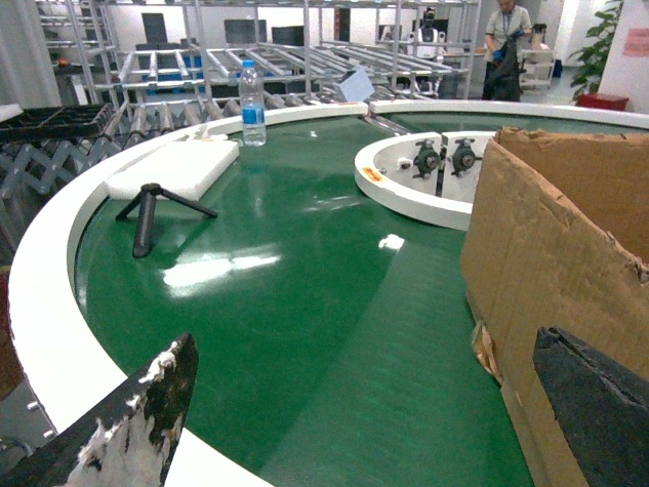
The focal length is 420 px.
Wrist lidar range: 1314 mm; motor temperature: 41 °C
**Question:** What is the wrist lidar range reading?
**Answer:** 1314 mm

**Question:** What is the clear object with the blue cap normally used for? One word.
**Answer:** Drinking

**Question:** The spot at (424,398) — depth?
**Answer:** Roughly 14.4 in.

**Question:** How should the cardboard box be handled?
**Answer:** Gently, avoiding its worn edges.

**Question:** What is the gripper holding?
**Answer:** The gripper isn't holding anything.

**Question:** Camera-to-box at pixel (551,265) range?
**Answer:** Roughly 10.7 in.

